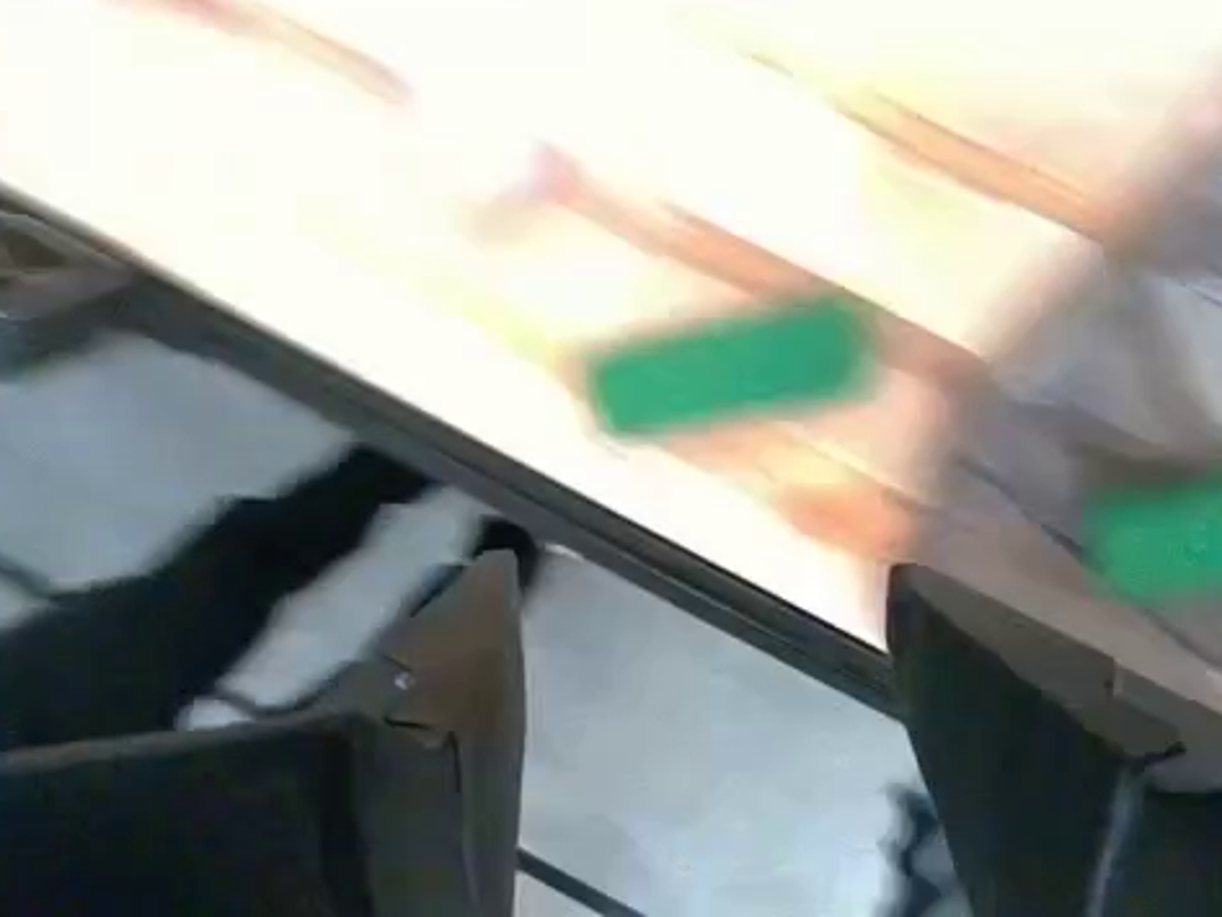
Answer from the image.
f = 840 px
> how long is the green block at (776, 362) actually, not in the image
Use a full sentence.
Taking its longest dimension, the green block at (776, 362) measures about 3.0 inches.
> depth from camera for the green block at (776, 362)
Use a full sentence.
The estimated depth of the green block at (776, 362) from the camera is 8.7 inches.
> Find the true width of the green block at (776, 362). Use a full sentence.
Side to side, the width of the green block at (776, 362) is about 1.0 inches.
